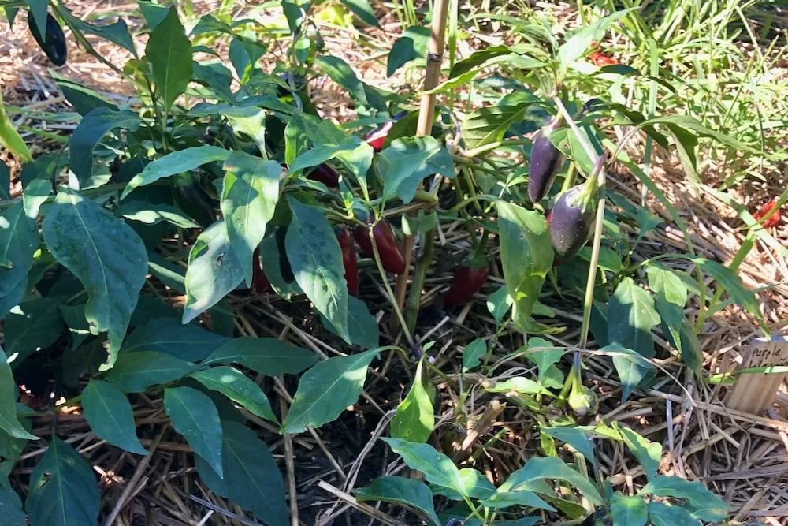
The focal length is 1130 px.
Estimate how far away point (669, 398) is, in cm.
78.5
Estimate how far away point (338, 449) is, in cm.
75.1
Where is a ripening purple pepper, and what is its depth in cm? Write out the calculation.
Pixel: (544, 162)
Endpoints: (536, 203), (553, 118)
Apparent size = √((553 − 536)² + (203 − 118)²) = 87 px
Real size ≈ 5.1 cm
Distance from the camera = focal length × real size ÷ apparent size = 1130 × 5.1 ÷ 87 = 66.2 cm
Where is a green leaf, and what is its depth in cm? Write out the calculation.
Pixel: (98, 260)
Endpoints: (65, 188), (120, 347)
Apparent size = √((120 − 65)² + (347 − 188)²) = 168 px
Real size ≈ 9.5 cm
Distance from the camera = focal length × real size ÷ apparent size = 1130 × 9.5 ÷ 168 = 63.9 cm
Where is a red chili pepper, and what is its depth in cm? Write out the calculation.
Pixel: (349, 260)
Endpoints: (343, 227), (354, 294)
Apparent size = √((354 − 343)² + (294 − 227)²) = 68 px
Real size ≈ 4.4 cm
Distance from the camera = focal length × real size ÷ apparent size = 1130 × 4.4 ÷ 68 = 73.1 cm
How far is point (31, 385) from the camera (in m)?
0.722
